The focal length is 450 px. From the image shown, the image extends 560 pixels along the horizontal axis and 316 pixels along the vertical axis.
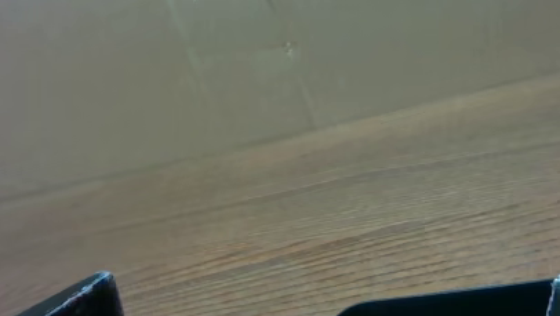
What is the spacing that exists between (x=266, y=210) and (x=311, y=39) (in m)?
0.245

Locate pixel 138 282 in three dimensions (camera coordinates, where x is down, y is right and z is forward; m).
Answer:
(0.127, -0.143, 0.486)

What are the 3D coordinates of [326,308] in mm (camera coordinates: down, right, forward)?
(117, 37, 353)

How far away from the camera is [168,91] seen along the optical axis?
2.296ft

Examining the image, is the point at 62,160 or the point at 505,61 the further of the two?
the point at 62,160

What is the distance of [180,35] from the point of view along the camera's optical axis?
0.649 meters

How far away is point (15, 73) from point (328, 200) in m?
0.572

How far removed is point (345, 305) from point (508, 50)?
40.3 centimetres

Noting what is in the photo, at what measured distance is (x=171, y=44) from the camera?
25.98 inches

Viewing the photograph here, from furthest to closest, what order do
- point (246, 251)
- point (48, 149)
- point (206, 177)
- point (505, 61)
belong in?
point (48, 149) > point (206, 177) > point (505, 61) > point (246, 251)

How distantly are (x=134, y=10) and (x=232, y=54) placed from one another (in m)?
0.151

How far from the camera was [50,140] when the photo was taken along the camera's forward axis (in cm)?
80.3

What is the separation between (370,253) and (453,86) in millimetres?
309

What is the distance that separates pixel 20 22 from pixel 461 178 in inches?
26.40

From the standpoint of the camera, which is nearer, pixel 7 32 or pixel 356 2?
pixel 356 2

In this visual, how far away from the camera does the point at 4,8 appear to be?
701 mm

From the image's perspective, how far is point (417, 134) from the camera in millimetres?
539

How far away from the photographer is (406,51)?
57.8 centimetres

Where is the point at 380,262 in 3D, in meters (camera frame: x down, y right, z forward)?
(0.087, 0.084, 0.371)

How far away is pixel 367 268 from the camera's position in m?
0.372

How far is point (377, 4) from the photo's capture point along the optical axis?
1.834 ft

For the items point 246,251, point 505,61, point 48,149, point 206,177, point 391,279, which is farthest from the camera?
point 48,149

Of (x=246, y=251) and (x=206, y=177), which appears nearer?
(x=246, y=251)
